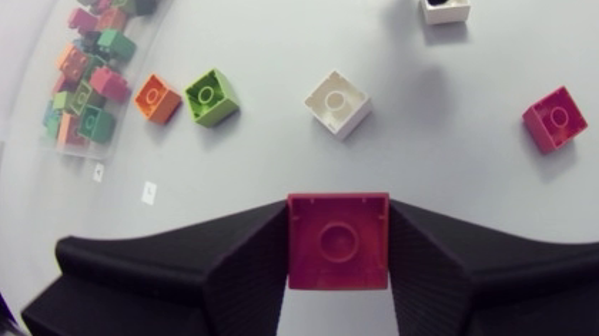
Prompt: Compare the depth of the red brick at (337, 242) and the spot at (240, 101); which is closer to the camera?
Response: red brick at (337, 242)

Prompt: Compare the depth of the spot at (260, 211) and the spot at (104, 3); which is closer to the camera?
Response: spot at (260, 211)

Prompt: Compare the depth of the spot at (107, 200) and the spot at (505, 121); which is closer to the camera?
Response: spot at (505, 121)

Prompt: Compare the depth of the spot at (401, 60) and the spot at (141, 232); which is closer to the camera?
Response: spot at (401, 60)

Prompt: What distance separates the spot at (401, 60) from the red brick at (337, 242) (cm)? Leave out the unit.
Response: 15.6

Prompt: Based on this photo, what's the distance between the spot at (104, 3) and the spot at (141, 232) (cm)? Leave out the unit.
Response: 20.1

